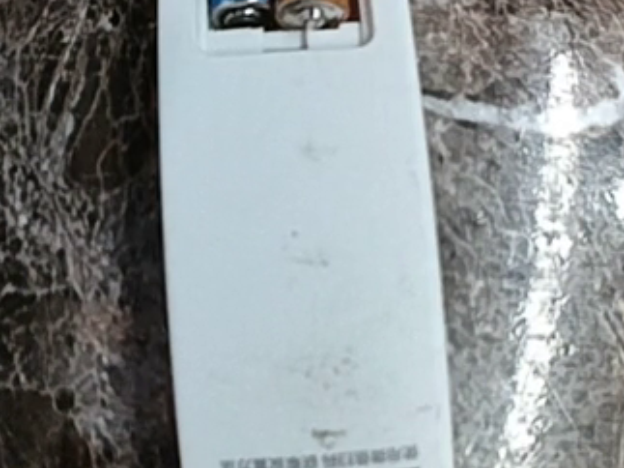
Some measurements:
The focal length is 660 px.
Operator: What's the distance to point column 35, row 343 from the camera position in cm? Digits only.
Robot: 9.8
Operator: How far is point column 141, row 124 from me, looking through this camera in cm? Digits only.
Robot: 10.4
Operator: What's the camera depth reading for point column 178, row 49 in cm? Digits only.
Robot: 8.5
